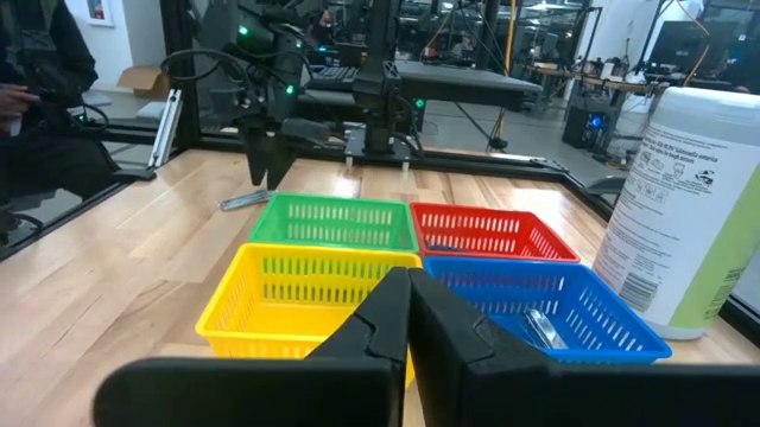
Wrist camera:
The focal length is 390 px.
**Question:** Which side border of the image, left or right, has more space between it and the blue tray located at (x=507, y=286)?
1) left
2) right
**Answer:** 1)

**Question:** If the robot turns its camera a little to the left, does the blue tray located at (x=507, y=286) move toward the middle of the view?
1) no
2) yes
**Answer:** 1)

